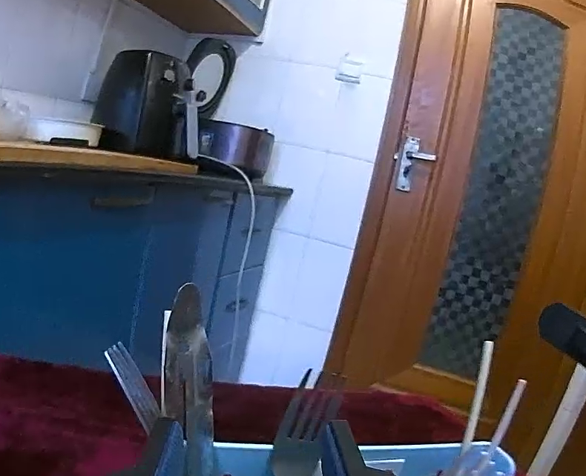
> Locate a fork with one point.
x=304, y=436
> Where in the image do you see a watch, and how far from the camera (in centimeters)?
I can't see the watch here.
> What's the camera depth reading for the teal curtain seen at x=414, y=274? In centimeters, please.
I can't find the teal curtain in this picture.
> Where in the image do you see a metal knife, and how far from the camera (in centimeters)?
x=193, y=391, 16cm
> In the actual world, the spot at pixel x=344, y=45 is how far from the spot at pixel x=186, y=12? In centimeters, please.
Best guess: 54cm.
